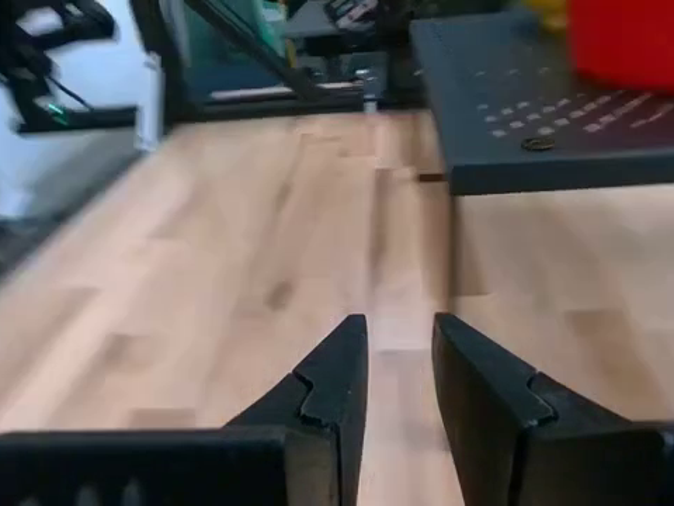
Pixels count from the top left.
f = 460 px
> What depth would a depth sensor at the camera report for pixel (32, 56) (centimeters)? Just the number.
73.2
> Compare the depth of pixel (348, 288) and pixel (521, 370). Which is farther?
pixel (348, 288)
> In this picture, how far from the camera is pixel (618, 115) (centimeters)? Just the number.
16.2
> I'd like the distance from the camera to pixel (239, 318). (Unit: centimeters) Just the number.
33.1
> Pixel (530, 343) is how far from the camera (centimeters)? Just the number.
27.6
